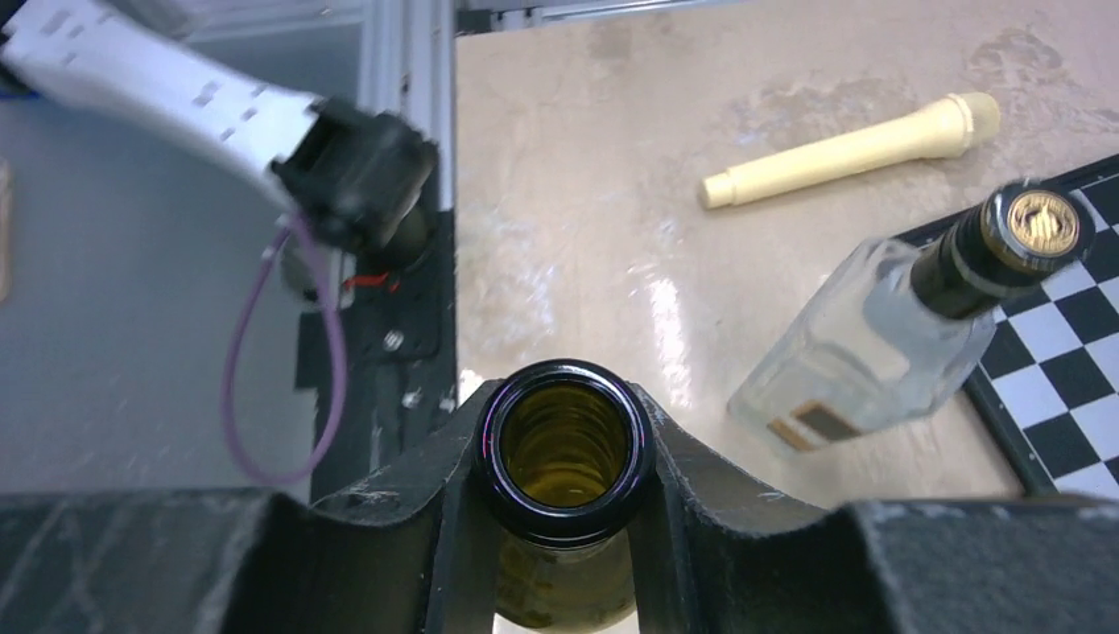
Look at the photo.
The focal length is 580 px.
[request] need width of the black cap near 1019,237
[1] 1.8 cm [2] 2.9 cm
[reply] 2
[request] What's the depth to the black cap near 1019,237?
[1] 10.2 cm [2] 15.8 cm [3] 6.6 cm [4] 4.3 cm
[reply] 2
